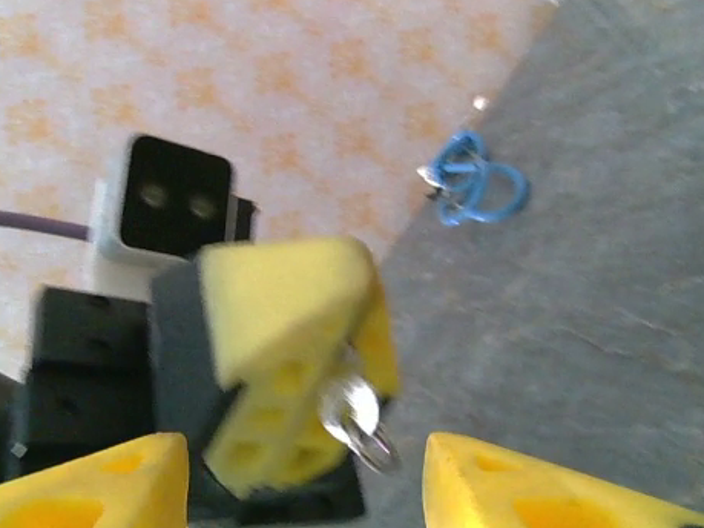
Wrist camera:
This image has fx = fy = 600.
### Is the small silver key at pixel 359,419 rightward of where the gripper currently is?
Yep

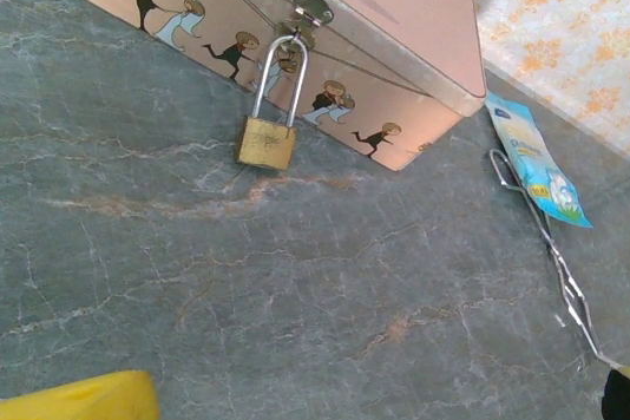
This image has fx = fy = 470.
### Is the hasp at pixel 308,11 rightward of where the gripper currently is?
Nope

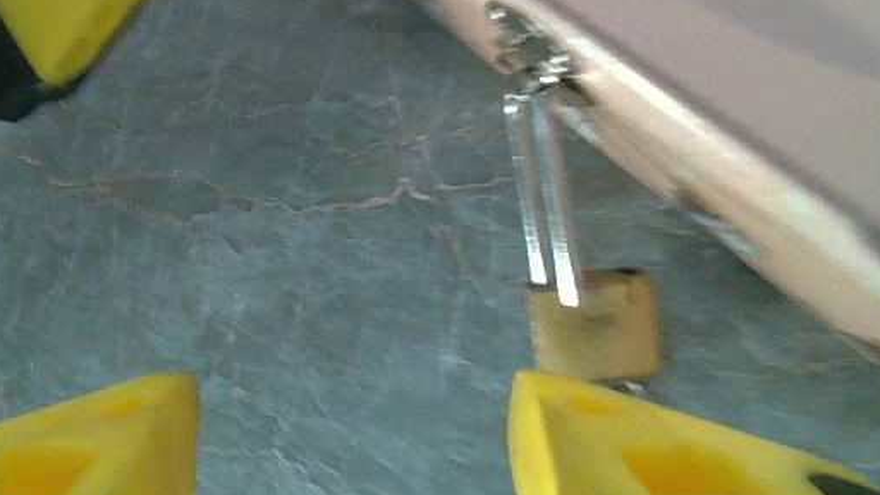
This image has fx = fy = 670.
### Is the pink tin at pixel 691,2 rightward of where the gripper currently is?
Yep

